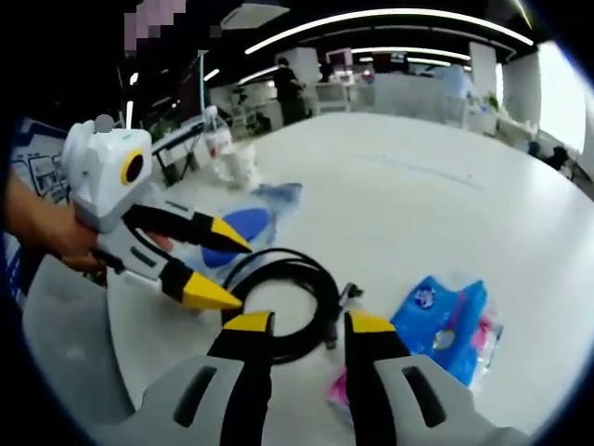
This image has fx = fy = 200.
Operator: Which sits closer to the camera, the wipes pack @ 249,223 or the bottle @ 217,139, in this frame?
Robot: the wipes pack
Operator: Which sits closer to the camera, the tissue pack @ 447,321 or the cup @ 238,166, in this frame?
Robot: the tissue pack
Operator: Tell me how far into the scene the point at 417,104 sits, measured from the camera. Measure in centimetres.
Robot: approximately 83.9 cm
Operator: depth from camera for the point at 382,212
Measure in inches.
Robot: approximately 9.8 in
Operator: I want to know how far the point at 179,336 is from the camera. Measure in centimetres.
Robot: approximately 15.0 cm
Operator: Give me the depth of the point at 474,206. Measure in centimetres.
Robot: approximately 22.2 cm
